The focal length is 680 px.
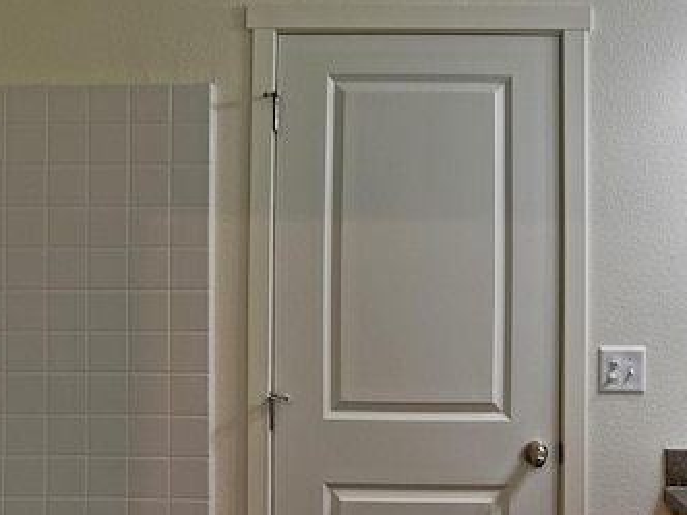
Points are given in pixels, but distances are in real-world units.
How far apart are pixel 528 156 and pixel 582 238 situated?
0.80ft

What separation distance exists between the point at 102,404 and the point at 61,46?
90 centimetres

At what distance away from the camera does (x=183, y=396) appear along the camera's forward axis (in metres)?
1.71

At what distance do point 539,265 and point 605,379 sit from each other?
0.33 m

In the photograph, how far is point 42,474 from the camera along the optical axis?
5.69 ft

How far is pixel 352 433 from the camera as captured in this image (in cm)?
168

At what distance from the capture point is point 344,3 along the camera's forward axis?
173cm

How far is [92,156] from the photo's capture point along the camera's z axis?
176 centimetres

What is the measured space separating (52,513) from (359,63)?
1.35m

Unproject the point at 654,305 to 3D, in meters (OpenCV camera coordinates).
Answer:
(0.78, 0.12, 1.63)

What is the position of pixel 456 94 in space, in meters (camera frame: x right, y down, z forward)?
(0.29, -0.41, 1.70)

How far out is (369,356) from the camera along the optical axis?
1.69 meters

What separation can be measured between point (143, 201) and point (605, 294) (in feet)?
3.83

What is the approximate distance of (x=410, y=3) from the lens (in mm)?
1712

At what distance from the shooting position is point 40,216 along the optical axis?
1765 mm

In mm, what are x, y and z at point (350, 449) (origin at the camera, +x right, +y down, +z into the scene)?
(22, 478, 1680)

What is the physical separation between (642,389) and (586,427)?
0.17m

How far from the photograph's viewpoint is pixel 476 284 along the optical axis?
5.45 ft
